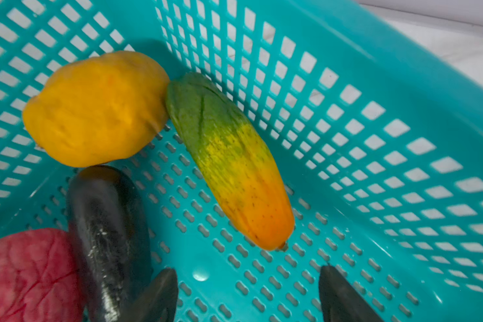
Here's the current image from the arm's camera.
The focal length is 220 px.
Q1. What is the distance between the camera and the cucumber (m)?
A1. 0.126 metres

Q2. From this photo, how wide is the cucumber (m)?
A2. 0.042 metres

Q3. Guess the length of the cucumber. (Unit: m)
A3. 0.116 metres

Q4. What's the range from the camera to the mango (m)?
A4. 0.125 metres

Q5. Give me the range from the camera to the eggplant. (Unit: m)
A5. 0.130 metres

